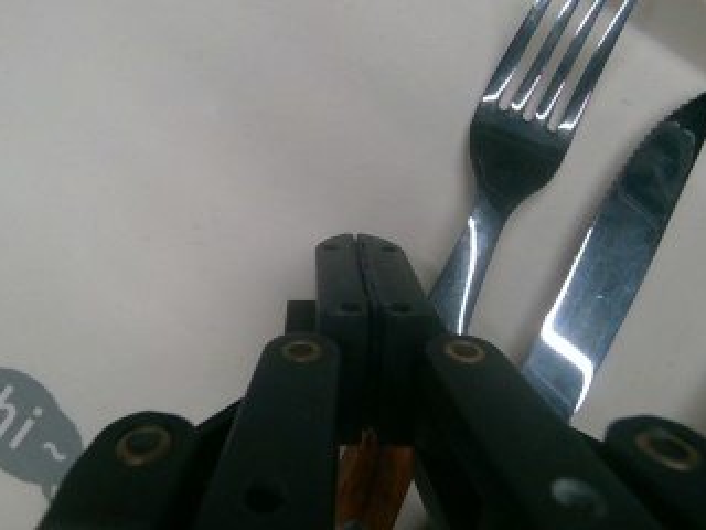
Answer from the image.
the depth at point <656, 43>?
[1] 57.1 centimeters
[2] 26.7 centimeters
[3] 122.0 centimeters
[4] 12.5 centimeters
[4]

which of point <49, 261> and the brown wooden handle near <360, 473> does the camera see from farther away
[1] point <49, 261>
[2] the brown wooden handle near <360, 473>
[1]

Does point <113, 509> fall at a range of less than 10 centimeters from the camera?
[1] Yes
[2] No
[1]

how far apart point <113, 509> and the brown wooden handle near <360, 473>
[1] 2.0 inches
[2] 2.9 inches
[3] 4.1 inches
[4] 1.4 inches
[1]

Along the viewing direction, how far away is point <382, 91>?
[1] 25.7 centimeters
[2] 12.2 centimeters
[2]

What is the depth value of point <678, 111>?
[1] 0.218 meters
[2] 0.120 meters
[2]

